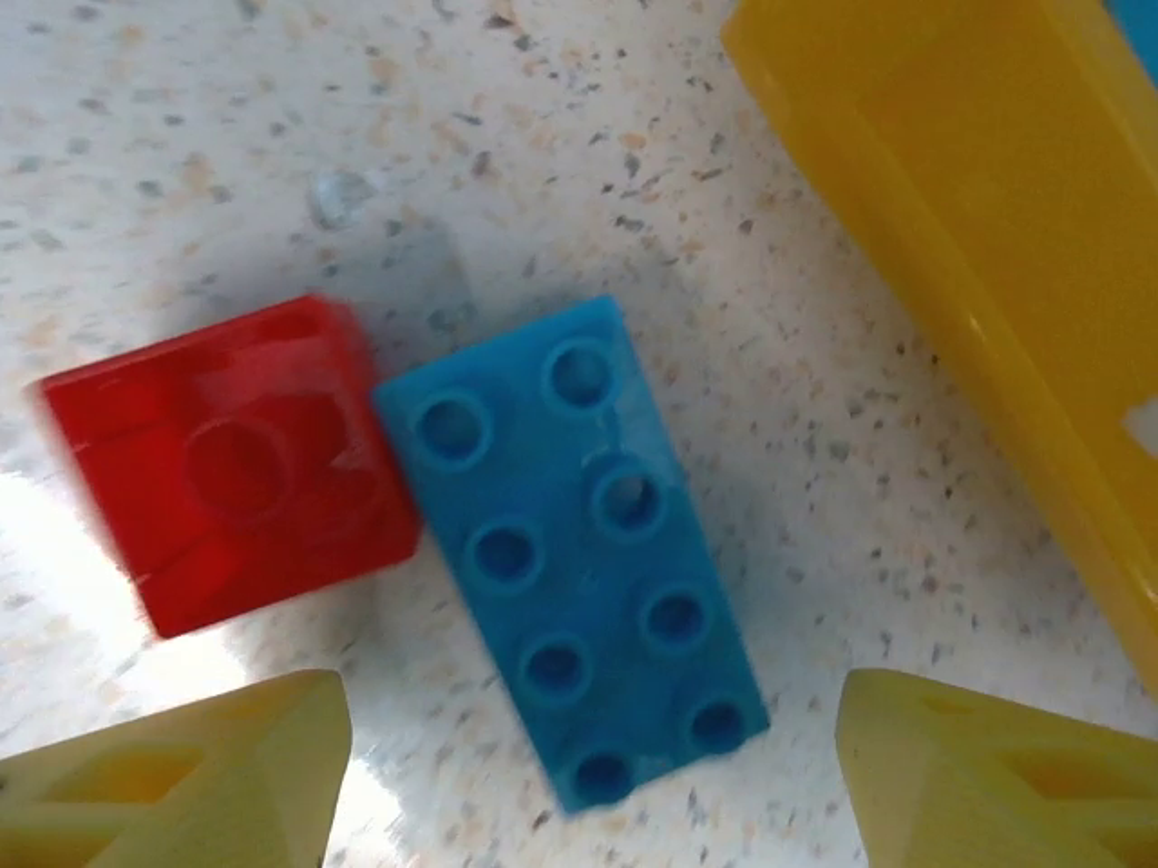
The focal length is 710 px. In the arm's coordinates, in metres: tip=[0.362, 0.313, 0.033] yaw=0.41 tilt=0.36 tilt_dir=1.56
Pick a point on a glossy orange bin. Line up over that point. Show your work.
Glossy orange bin: pixel (977, 217)
Spot straight below the gripper: (592, 704)
Offset right in the image ≈ 0.038 m
Offset up in the image ≈ 0.059 m
Image right, in the arm's axes = (cos(yaw), sin(yaw)) = (cos(0.41), sin(0.41)) = (0.917, 0.399)
Image up, in the arm's axes = (-sin(yaw), cos(yaw)) = (-0.399, 0.917)
Move = offset right · image right + offset up · image up = 0.038 · (0.917, 0.399) + 0.059 · (-0.399, 0.917) = (0.011, 0.069) m
Goal = tip + move = (0.362, 0.313) + (0.011, 0.069) = (0.373, 0.382) m
Length of the move = √(0.011² + 0.069²) = 0.070 m
Lined up already (within 0.02 m)? 0.070 ≥ 0.02, so no
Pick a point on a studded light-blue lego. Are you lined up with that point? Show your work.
Studded light-blue lego: pixel (570, 570)
Spot straight below the gripper: (592, 704)
Offset right in the image ≈ -0.003 m
Offset up in the image ≈ 0.019 m
Image right, in the arm's axes = (cos(yaw), sin(yaw)) = (cos(0.41), sin(0.41)) = (0.917, 0.399)
Image up, in the arm's axes = (-sin(yaw), cos(yaw)) = (-0.399, 0.917)
Move = offset right · image right + offset up · image up = -0.003 · (0.917, 0.399) + 0.019 · (-0.399, 0.917) = (-0.010, 0.016) m
Goal = tip + move = (0.362, 0.313) + (-0.010, 0.016) = (0.352, 0.329) m
Length of the move = √((-0.010)² + 0.016²) = 0.019 m
Lined up (within 0.02 m)? 0.019 < 0.02, so yes
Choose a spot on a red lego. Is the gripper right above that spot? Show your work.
Red lego: pixel (227, 462)
Spot straight below the gripper: (592, 704)
Offset right in the image ≈ -0.042 m
Offset up in the image ≈ 0.034 m
Image right, in the arm's axes = (cos(yaw), sin(yaw)) = (cos(0.41), sin(0.41)) = (0.917, 0.399)
Image up, in the arm's axes = (-sin(yaw), cos(yaw)) = (-0.399, 0.917)
Move = offset right · image right + offset up · image up = -0.042 · (0.917, 0.399) + 0.034 · (-0.399, 0.917) = (-0.052, 0.014) m
Goal = tip + move = (0.362, 0.313) + (-0.052, 0.014) = (0.310, 0.327) m
Length of the move = √((-0.052)² + 0.014²) = 0.054 m
Lined up (within 0.02 m)? 0.054 ≥ 0.02, so no
